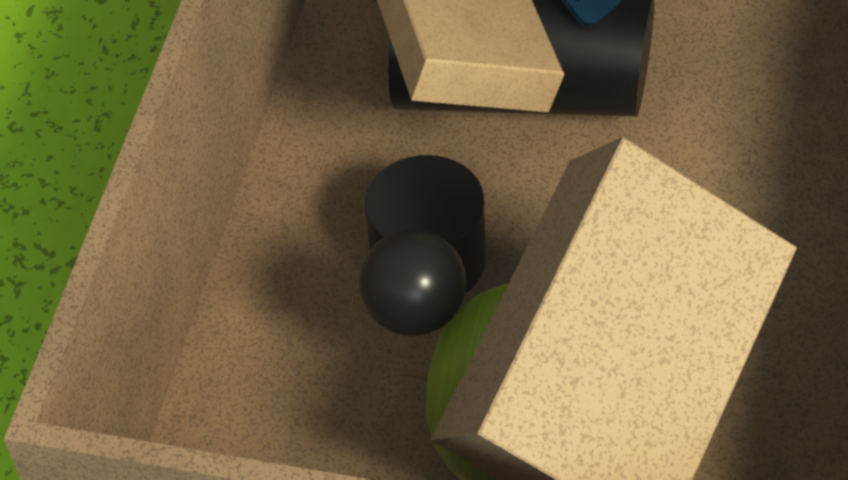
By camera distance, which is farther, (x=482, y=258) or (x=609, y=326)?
(x=482, y=258)

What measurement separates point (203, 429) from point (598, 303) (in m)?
0.201

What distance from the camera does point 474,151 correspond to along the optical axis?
0.842m

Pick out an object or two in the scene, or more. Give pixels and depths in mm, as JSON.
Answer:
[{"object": "box", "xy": [617, 328], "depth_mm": 634}]

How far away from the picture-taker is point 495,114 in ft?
2.802

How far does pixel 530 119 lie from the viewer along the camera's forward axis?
2.793 ft

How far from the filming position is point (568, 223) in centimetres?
64.8

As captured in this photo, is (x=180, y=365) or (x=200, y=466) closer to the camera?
(x=200, y=466)

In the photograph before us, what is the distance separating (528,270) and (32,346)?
0.240 metres

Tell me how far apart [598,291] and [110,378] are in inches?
7.34

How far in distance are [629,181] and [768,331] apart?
162 millimetres

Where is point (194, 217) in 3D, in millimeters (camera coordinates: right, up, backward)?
(-93, 9, -774)

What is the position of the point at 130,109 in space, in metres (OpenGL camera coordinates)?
(-0.133, 0.059, -0.869)

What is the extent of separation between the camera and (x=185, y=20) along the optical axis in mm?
735

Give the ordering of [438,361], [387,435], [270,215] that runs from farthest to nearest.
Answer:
1. [270,215]
2. [387,435]
3. [438,361]

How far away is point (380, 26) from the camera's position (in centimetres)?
89.0

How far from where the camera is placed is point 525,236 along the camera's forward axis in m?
0.812

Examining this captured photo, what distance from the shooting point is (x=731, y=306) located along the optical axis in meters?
0.650
